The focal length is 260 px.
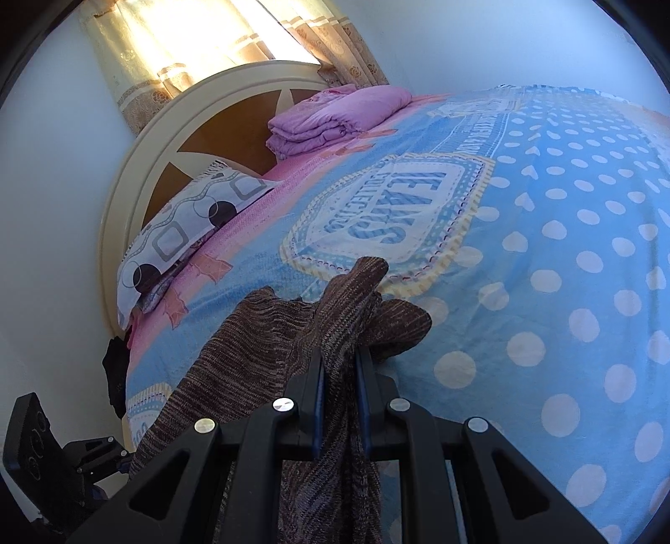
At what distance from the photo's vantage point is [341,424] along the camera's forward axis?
3.68 inches

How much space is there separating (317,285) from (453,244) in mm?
156

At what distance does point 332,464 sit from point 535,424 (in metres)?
0.127

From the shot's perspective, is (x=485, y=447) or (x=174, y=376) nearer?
(x=485, y=447)

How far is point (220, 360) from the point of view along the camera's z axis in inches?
7.16

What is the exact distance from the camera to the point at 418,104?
835 mm

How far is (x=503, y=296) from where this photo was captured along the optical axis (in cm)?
17.9

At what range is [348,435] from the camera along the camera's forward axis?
92 mm

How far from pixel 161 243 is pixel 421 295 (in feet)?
2.050

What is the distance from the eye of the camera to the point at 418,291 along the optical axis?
8.67 inches

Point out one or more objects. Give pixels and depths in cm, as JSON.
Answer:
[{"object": "cream headboard", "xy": [137, 176], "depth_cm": 66.7}]

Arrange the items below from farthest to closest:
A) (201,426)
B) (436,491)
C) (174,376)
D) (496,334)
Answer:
(174,376) → (496,334) → (201,426) → (436,491)

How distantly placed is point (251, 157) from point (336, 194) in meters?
0.728

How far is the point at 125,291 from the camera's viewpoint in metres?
0.481

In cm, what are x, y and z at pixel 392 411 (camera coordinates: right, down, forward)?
(1.6, 3.7, 6.9)

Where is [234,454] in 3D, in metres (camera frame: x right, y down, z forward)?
(-0.031, 0.049, 0.060)

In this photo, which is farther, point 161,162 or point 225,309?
point 161,162

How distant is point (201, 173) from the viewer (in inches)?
33.03
